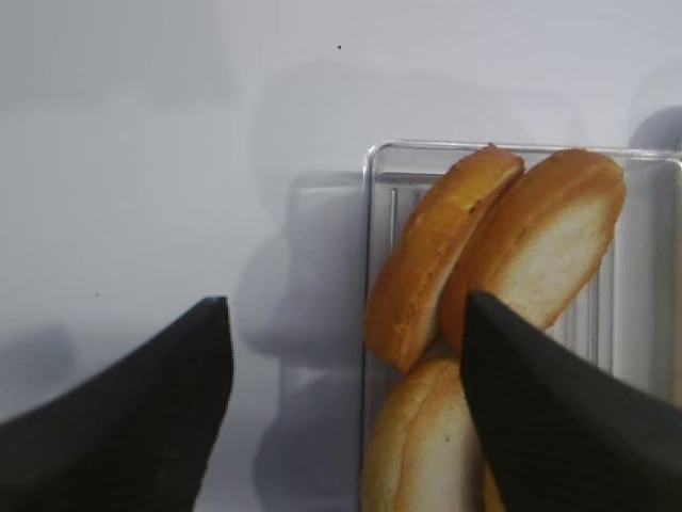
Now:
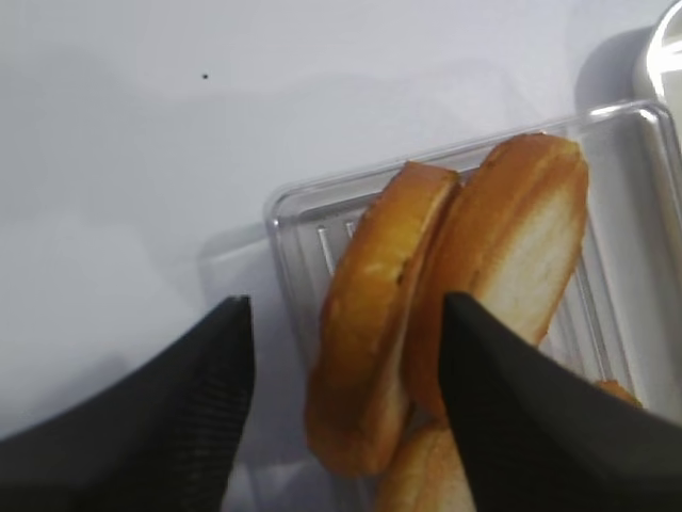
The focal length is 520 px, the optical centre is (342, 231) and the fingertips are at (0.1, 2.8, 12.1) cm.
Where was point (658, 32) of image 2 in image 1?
out of view
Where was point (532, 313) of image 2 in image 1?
[550, 296]
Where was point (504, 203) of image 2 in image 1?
[559, 185]
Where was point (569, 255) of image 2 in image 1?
[590, 264]
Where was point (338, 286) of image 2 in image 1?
[425, 204]
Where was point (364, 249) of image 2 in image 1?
[450, 185]
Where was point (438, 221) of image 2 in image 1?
[505, 187]
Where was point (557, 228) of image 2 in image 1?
[588, 231]
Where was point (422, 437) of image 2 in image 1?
[437, 362]
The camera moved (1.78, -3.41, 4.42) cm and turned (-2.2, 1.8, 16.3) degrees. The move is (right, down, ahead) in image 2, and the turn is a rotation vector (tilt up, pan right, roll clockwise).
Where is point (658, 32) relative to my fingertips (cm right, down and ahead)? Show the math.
Match in image 1: out of view, so can't triangulate
Depth ≈ 20.4 cm
Right of the camera = (x − centre x) × depth ÷ focal length = (658 − 342) × 20.4 ÷ 520 = 12.4 cm
Down from the camera = (y − centre y) × depth ÷ focal length = (32 − 231) × 20.4 ÷ 520 = -7.8 cm
From the fingertips = (right, down, depth) − fingertips = (12.4, -7.8, 20.4) − (0.1, 2.8, 12.1) = (12.3, -10.6, 8.3) cm
If I closed now, would that point be between the fingertips? no
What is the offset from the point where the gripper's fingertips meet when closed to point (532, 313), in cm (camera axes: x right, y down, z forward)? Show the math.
Match in image 1: (550, 296)
Lens distortion: small
Without the rotation = (550, 296) rotated by (2.2, -1.8, -16.3) degrees = (538, 218)
Disparity in y = 218 − 313 = -95 px
Pixels from centre = 218 − 231 = -13 px
Depth = (focal length × move down − pixels from centre × move ahead) ÷ disparity = (520 × (-3.41) − (-13) × 4.42) ÷ (-95) = (-1773.2 − (-57.46)) ÷ (-95) = -1715.74 ÷ (-95) = 18.1 cm
Right of the camera = (x − centre x) × depth ÷ focal length = (532 − 342) × 18.1 ÷ 520 = 6.6 cm
Down from the camera = (y − centre y) × depth ÷ focal length = (313 − 231) × 18.1 ÷ 520 = 2.9 cm
From the fingertips = (right, down, depth) − fingertips = (6.6, 2.9, 18.1) − (0.1, 2.8, 12.1) = (6.5, 0.1, 6.0) cm
If I closed now, would that point be between the fingertips? no
